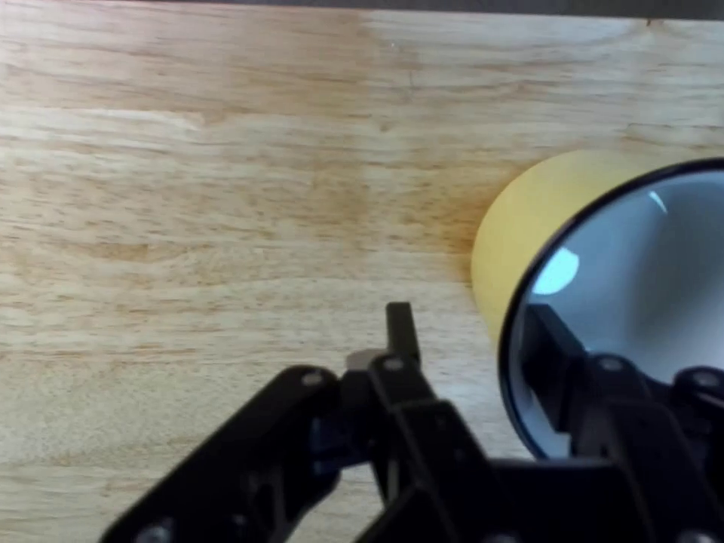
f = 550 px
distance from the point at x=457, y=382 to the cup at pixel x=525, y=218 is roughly 4 inches
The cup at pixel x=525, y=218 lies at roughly 6 inches from the camera.
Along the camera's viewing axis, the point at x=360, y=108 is 8 inches out.
